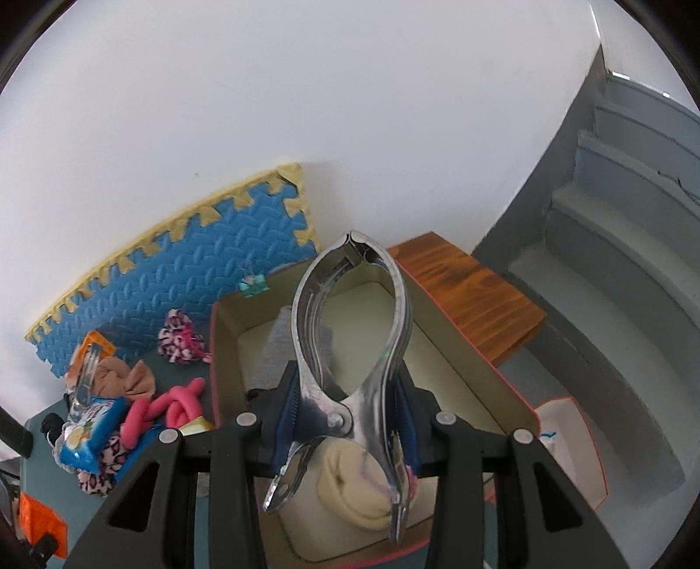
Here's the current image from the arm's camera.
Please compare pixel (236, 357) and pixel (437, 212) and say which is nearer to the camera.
Pixel (236, 357)
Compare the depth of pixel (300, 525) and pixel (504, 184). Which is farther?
Pixel (504, 184)
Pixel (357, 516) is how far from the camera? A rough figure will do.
Around 5 inches
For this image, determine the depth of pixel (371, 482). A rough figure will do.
Around 5 inches
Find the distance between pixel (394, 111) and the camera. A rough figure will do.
Around 13 inches
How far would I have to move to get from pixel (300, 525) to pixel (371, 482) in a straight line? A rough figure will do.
Around 3 inches
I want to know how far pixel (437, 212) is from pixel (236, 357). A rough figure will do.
Around 16 inches
